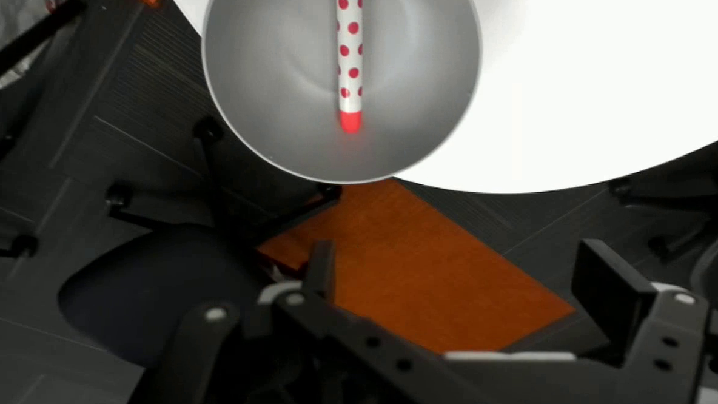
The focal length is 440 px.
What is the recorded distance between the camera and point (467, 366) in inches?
3.61

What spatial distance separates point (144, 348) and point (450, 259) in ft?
3.181

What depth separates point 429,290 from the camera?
5.394 ft

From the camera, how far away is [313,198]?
1398 millimetres

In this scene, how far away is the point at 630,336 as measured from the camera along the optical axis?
123 millimetres

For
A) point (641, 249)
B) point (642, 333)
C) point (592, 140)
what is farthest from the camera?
point (641, 249)

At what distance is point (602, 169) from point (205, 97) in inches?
39.61

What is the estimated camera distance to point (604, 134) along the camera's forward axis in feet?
1.326

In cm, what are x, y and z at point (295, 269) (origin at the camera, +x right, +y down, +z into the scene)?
(-21.8, 23.2, 154.1)

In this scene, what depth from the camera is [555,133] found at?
402mm

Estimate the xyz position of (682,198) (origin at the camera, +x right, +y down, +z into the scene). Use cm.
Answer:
(105.5, -1.1, 142.6)

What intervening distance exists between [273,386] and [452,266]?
150.5 centimetres

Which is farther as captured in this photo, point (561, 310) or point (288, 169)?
point (561, 310)

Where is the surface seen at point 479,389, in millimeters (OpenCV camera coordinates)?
(21, 33, 78)

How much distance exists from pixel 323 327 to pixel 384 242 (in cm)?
138.8

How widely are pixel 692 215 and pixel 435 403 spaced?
1.837 meters

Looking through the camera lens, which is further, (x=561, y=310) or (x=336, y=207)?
(x=561, y=310)

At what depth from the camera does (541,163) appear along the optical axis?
423mm

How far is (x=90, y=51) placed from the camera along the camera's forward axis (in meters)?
1.068

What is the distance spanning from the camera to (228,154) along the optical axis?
50.53 inches

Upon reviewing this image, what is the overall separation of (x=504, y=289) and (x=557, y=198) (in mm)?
429

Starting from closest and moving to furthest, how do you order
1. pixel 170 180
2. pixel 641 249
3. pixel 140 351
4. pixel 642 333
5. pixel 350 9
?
pixel 642 333 → pixel 350 9 → pixel 140 351 → pixel 170 180 → pixel 641 249
